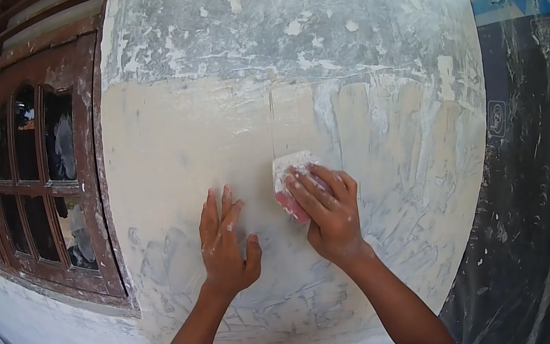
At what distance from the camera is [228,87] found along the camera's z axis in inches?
14.45

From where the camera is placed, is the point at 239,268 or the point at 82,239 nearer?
the point at 239,268

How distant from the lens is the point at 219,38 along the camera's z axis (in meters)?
0.345

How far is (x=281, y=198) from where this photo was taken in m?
0.316

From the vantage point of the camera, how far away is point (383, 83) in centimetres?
40.4

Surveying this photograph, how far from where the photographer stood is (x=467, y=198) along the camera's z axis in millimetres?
499

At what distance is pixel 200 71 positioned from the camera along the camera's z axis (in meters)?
0.353

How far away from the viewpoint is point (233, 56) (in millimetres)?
357

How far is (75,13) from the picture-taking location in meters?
0.345

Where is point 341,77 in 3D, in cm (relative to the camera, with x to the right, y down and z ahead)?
(11.9, -16.3, 39.1)

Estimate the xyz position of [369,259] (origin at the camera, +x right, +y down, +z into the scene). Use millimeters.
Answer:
(139, 127, 318)

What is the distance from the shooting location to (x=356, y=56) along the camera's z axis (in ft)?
1.264

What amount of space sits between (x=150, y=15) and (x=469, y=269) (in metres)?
0.989

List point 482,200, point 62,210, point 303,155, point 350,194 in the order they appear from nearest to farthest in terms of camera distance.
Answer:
point 350,194
point 303,155
point 62,210
point 482,200

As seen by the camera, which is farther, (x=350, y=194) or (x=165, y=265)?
(x=165, y=265)

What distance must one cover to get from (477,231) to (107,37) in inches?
39.05

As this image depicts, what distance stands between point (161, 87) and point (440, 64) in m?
0.573

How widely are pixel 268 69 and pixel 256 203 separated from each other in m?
0.226

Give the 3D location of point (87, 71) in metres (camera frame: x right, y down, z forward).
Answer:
(-0.368, -0.198, 0.343)

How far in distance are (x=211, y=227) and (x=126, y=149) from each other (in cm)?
19.9

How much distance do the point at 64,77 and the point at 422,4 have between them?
80.4 cm

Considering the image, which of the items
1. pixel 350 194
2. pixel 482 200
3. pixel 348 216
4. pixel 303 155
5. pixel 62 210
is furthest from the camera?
pixel 482 200

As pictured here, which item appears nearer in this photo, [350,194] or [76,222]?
[350,194]
